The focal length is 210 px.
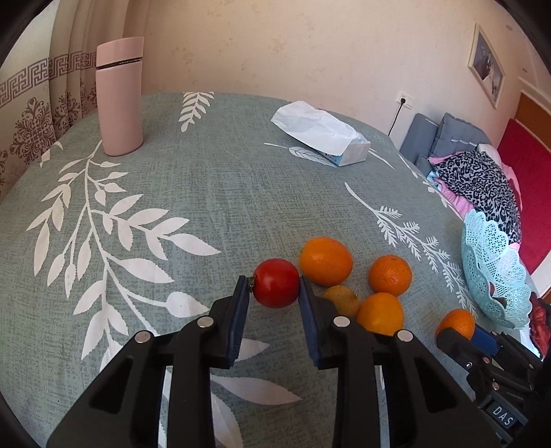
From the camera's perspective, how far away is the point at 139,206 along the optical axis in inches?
6.63

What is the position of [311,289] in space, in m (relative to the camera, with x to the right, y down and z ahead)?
(0.019, 0.032, 0.103)

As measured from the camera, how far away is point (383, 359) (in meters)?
0.06

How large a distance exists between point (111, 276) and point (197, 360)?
0.371 feet

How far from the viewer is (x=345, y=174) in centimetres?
29.1

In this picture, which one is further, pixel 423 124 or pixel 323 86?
pixel 423 124

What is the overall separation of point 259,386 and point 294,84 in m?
1.13

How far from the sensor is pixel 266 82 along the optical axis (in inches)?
33.33

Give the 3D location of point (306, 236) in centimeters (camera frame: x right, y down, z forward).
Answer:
(3.1, 0.8, 19.5)

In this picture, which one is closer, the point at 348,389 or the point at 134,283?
the point at 348,389

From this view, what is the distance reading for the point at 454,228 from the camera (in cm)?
28.2

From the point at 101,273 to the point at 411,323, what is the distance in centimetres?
26.1

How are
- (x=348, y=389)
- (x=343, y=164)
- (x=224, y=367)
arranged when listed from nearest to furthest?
(x=348, y=389) < (x=224, y=367) < (x=343, y=164)

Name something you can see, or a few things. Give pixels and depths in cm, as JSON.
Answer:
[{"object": "leaf-patterned tablecloth", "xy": [172, 214], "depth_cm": 17.3}, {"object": "small yellowish fruit", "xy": [341, 299], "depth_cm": 13.1}]

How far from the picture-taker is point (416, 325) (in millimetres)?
147

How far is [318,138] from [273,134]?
0.283 ft

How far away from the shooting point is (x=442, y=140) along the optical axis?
1086 millimetres

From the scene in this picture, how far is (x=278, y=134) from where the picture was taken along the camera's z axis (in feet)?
1.10
